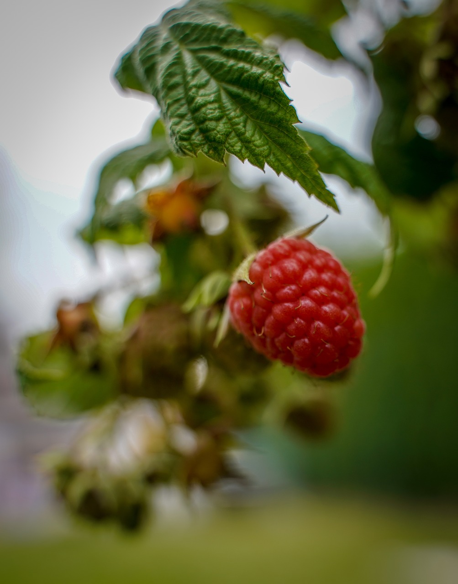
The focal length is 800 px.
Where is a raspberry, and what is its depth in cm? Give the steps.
Pixel: (299, 308)
Opposite edges: (255, 258), (348, 364)
Span in pixels = sqrt((348 - 255)^2 + (364 - 258)^2) = 141 px
Real span: about 2.0 cm
Depth = focal length * real span / span in pixels = 800 * 2.0 / 141 = 11.3 cm
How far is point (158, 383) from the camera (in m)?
0.15
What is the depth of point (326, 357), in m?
0.11
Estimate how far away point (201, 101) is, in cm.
11.1
